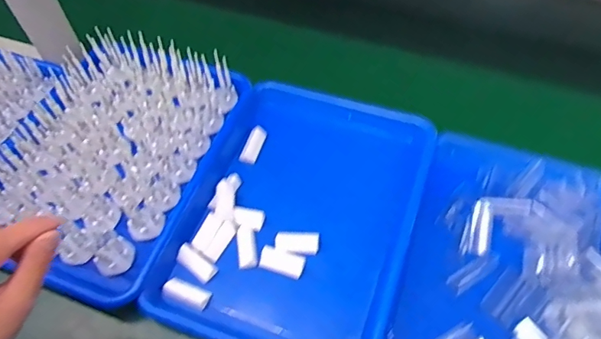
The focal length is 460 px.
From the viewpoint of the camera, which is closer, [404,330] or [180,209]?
[404,330]

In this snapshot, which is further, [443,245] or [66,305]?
[443,245]

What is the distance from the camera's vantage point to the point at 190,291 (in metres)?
0.48

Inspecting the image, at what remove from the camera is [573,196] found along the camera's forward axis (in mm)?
521

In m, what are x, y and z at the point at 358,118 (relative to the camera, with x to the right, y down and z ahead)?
(0.074, -0.066, 0.601)

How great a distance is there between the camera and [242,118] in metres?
0.60

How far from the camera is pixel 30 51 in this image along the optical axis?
28.70 inches

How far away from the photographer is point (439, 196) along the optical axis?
541mm

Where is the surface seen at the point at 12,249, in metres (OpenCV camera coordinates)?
(-0.193, 0.053, 0.307)

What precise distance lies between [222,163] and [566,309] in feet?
1.30

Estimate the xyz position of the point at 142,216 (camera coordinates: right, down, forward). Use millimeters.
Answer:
(-175, 52, 509)

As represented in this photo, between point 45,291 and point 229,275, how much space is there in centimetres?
18.0

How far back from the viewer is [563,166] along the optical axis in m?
0.54

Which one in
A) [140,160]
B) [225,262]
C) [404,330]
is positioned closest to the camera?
[404,330]

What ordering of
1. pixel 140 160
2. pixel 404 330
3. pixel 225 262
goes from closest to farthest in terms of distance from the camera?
pixel 404 330, pixel 225 262, pixel 140 160

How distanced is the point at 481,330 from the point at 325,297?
0.508ft

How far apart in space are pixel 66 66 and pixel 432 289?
0.51 meters

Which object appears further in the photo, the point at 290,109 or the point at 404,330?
the point at 290,109

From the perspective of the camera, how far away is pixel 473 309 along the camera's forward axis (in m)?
0.47

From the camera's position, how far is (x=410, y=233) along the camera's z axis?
0.52 m

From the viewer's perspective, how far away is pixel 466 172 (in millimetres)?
557

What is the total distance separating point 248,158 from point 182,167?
82 millimetres

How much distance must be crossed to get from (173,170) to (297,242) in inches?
6.84
